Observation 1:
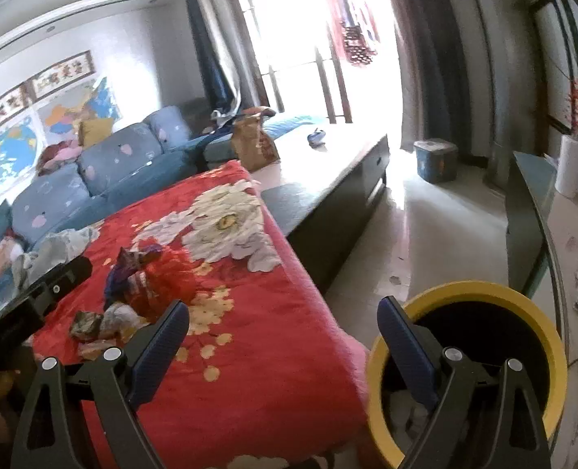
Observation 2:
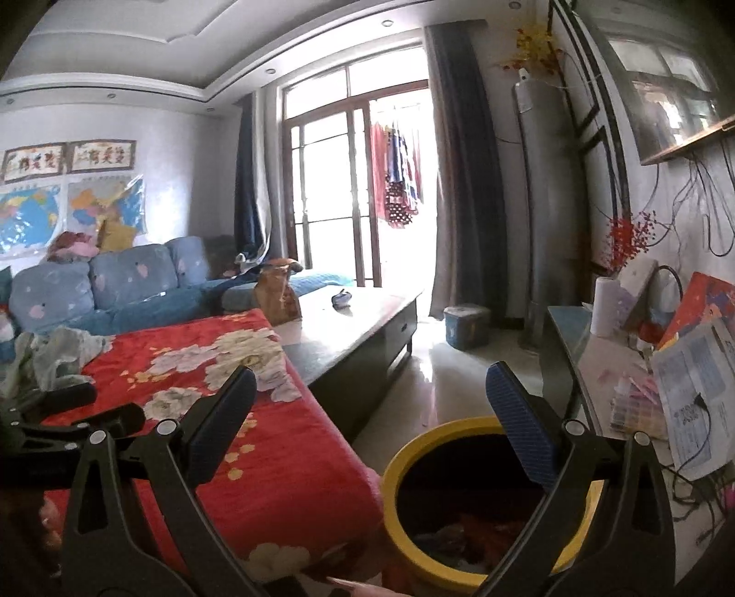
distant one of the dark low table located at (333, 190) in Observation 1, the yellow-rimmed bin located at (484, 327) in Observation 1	dark low table
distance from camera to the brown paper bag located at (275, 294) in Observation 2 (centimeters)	118.9
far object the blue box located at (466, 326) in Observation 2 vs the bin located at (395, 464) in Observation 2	blue box
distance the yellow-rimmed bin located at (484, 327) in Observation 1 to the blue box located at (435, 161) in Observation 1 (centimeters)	148.4
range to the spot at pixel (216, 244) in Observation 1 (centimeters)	38.4
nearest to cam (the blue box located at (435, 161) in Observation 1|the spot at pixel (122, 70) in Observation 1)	blue box located at (435, 161) in Observation 1
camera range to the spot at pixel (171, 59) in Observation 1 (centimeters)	255.0
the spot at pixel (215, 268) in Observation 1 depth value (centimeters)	33.8
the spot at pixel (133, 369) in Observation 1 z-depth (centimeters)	5.7
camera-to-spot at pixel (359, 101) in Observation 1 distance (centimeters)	233.9
